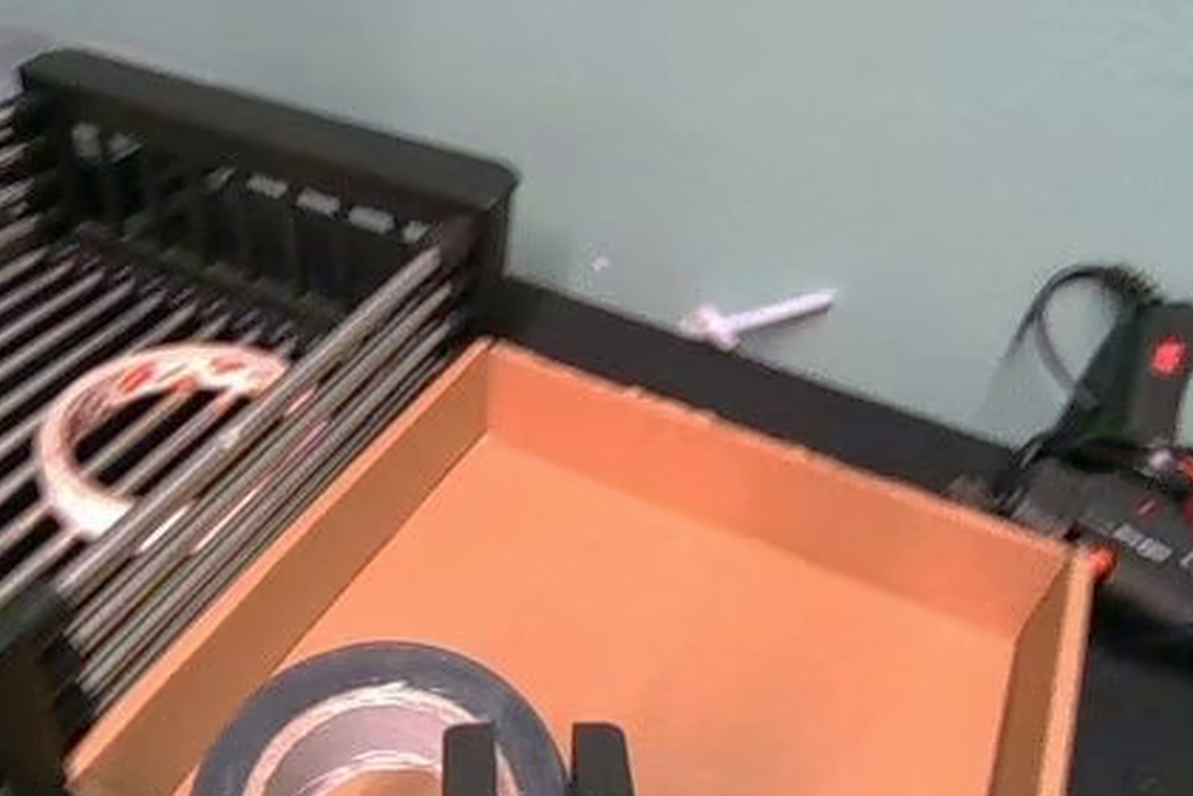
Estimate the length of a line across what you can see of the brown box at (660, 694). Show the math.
True size ≈ 21.0 cm
Endpoints: (215, 602), (1064, 778)
Size in pixels = √((1064 − 215)² + (778 − 602)²) = 867 px
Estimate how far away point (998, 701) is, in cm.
32.4
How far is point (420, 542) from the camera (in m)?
0.363
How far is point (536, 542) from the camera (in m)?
0.367
